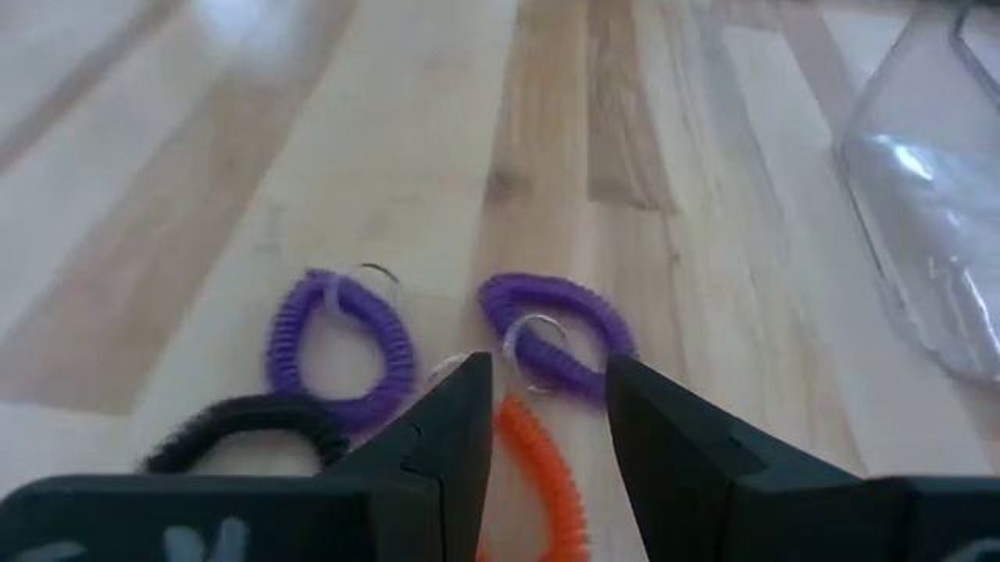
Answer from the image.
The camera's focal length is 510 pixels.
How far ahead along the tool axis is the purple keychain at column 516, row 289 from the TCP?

67 millimeters

